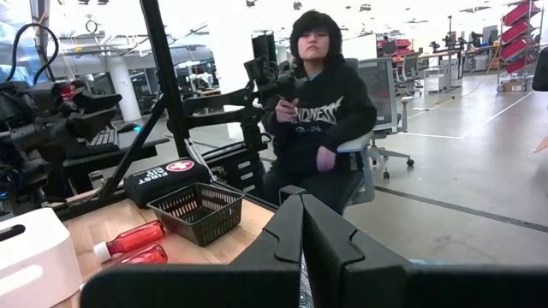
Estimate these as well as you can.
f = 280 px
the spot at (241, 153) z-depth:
92.7 cm
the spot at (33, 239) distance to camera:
37.3 cm
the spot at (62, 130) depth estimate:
49.8 cm
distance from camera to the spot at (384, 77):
129.6 cm
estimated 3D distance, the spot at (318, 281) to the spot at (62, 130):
58.6 cm
